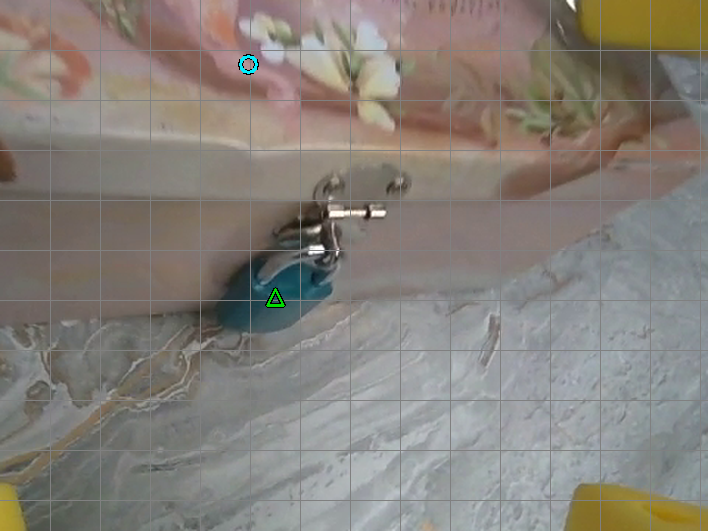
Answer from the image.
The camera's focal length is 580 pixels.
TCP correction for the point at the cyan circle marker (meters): left 0.01, then up 0.06
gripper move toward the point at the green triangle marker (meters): left 0.00, then up 0.01, then forward 0.07
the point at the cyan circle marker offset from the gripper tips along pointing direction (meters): 0.05
